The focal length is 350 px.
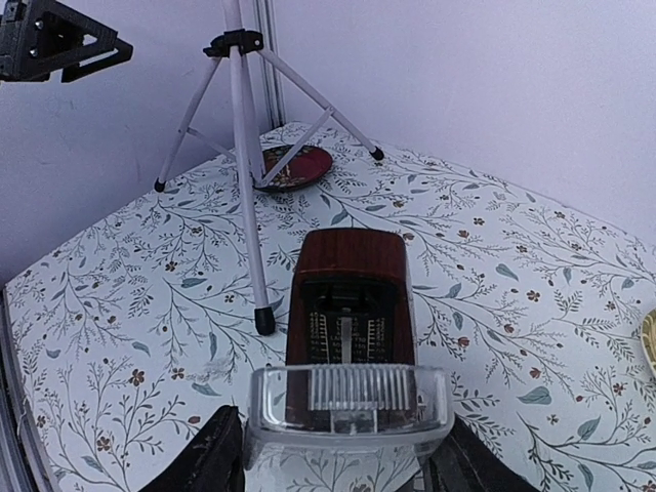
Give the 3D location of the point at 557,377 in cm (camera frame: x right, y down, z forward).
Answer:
(21.3, 12.5, 26.2)

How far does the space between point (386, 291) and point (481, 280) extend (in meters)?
0.300

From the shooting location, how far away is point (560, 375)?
0.263 meters

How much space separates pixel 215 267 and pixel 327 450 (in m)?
0.371

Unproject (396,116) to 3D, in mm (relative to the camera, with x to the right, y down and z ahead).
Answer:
(124, -237, 612)

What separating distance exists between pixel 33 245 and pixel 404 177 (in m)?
0.676

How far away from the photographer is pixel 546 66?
1.259ft

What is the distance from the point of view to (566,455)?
0.204 meters

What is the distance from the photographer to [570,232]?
1.373ft

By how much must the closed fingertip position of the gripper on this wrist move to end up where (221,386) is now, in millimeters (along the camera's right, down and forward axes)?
(-98, 77, 194)

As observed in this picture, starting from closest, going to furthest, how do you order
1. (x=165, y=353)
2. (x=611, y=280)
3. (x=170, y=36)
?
(x=165, y=353), (x=611, y=280), (x=170, y=36)

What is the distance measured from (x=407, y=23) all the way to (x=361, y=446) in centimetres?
60.1

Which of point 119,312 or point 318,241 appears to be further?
point 119,312

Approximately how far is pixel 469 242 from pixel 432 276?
8.4 cm

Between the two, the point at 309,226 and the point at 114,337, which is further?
the point at 309,226

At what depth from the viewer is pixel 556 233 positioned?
0.419 m

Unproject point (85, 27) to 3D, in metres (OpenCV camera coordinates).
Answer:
(-0.177, -0.157, 0.176)

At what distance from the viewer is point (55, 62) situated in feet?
0.568

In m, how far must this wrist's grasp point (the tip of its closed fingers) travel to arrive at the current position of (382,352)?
0.031

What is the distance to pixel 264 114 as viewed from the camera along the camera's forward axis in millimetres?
792

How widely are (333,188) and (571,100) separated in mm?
388

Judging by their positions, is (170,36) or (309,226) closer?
(309,226)

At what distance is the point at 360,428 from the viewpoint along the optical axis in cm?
6.6

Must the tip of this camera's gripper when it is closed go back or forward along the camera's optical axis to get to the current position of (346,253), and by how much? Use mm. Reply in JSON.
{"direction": "forward", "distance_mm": 22}

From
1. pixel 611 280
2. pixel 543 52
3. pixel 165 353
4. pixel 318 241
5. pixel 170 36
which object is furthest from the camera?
pixel 170 36

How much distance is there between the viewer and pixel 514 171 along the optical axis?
510 millimetres

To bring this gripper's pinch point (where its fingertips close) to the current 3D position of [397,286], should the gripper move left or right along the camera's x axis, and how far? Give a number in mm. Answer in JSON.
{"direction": "right", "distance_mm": 20}
